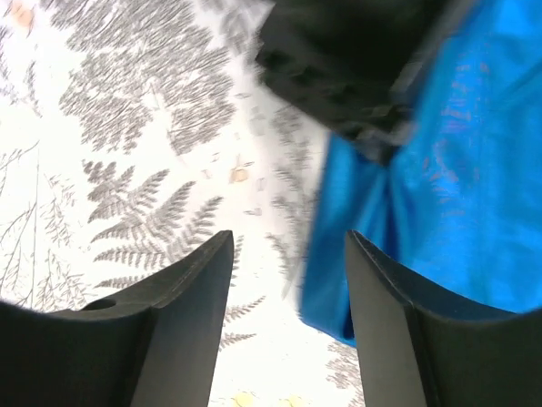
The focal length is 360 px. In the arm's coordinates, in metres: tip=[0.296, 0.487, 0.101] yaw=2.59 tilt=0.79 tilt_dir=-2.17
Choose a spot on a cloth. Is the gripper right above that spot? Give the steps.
Cloth: pixel (476, 204)
Going straight down, the gripper lands at: (284, 211)
Gap right in the image ≈ 0.126 m
Gap up in the image ≈ 0.005 m
Image right, in the arm's axes = (cos(yaw), sin(yaw)) = (cos(2.59), sin(2.59)) = (-0.852, 0.524)
Image up, in the arm's axes = (-sin(yaw), cos(yaw)) = (-0.524, -0.852)
Move = gap right × image right + gap up × image up = 0.126 × (-0.852, 0.524) + 0.005 × (-0.524, -0.852) = (-0.110, 0.062) m
Goal = tip + move = (0.296, 0.487) + (-0.110, 0.062) = (0.186, 0.549) m
Distance to move = √((-0.110)² + 0.062²) = 0.126 m
Lined up (within 0.02 m)? 0.126 ≥ 0.02, so no
